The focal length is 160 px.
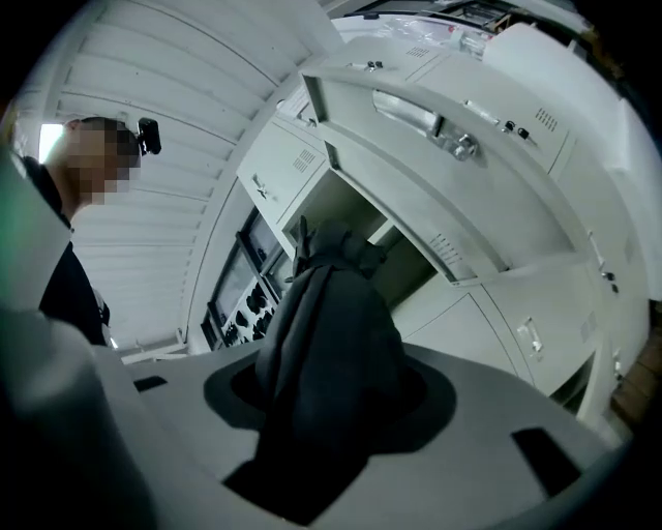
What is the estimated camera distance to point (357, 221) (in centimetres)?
75.4

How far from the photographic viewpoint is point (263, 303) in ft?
5.36

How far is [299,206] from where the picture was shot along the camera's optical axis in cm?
44.7

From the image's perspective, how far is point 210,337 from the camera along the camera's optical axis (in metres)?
2.46

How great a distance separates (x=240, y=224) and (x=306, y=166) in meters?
1.70

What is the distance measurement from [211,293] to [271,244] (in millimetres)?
1601

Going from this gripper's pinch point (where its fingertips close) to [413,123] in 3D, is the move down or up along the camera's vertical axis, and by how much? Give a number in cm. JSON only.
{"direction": "up", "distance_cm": 20.4}

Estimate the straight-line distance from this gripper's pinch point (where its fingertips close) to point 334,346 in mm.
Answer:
42

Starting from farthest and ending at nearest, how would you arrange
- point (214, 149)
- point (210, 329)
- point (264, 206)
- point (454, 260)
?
point (210, 329)
point (214, 149)
point (264, 206)
point (454, 260)

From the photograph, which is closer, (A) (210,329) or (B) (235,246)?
(B) (235,246)

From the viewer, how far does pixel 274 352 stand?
0.07m

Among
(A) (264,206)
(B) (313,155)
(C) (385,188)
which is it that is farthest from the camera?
(A) (264,206)

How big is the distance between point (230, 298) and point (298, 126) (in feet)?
7.68

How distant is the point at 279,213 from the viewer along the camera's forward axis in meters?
0.48

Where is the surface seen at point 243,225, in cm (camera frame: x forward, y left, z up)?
(179.8, 109.9, 44.6)

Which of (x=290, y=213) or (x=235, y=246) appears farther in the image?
(x=235, y=246)

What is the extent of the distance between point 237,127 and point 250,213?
96.9 centimetres

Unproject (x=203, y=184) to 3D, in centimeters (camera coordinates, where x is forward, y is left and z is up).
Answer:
(132.6, 139.3, 82.8)

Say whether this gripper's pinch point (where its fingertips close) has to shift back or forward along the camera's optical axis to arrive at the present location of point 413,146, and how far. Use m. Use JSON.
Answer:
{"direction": "forward", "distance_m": 0.050}

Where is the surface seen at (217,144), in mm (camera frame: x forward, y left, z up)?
(1120, 1111, 1142)

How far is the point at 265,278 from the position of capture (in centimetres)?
153.0

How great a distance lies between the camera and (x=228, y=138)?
114.1 centimetres

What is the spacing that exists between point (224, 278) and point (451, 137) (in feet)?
8.77

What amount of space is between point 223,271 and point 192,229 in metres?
0.77

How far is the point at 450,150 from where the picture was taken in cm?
11.4

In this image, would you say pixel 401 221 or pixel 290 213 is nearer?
pixel 401 221

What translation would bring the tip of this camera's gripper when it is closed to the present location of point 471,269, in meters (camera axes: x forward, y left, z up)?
(0.103, -0.243, 0.037)
